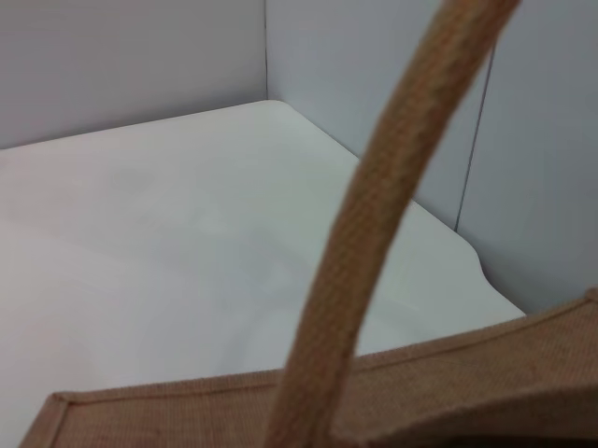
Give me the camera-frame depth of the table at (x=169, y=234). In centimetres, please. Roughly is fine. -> 52 cm, roughly.
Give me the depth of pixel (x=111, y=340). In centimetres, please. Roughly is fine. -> About 41 cm from the camera.
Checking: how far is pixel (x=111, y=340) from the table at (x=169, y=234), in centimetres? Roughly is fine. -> Estimated: 14 cm.
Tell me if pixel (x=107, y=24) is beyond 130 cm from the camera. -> No.
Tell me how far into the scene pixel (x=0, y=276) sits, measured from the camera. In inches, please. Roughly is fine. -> Pixel (x=0, y=276) sits about 18 in away.
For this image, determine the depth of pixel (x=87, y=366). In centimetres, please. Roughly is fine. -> That's 39 cm.
